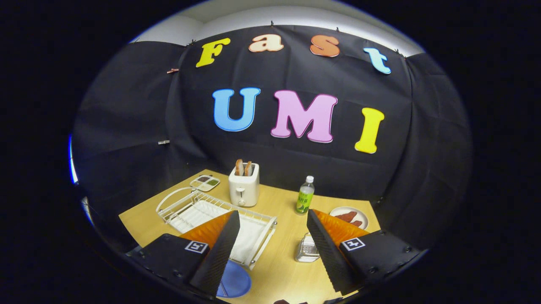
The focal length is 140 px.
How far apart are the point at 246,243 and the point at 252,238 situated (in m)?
0.035

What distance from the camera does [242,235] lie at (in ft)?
1.401

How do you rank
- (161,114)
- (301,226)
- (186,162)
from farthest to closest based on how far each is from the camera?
1. (186,162)
2. (161,114)
3. (301,226)

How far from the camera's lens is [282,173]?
85.3cm

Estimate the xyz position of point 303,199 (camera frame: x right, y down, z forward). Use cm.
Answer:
(12.3, 20.0, 54.7)

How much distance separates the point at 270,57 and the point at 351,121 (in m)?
0.655

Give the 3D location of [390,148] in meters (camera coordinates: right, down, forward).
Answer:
(0.759, -0.065, 0.669)

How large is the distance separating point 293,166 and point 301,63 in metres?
0.725

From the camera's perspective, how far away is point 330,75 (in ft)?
2.011

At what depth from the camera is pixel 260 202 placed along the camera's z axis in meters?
0.654

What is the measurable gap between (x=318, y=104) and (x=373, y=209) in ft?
3.252

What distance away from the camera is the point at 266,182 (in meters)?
0.894

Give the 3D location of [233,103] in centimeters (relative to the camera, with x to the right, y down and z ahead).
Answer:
(-24.8, -38.1, 77.0)

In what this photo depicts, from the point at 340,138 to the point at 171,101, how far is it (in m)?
1.271

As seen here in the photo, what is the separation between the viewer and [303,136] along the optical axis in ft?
2.494

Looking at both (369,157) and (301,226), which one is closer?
(301,226)

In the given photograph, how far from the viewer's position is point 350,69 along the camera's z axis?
0.566m

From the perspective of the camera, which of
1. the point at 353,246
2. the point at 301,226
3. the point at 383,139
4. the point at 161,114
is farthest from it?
the point at 161,114

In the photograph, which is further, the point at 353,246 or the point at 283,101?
the point at 283,101

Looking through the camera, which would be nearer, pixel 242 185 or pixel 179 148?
pixel 242 185

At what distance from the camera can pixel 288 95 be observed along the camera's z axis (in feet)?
2.297

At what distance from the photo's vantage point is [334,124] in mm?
704

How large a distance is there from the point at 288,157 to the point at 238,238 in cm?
56.8
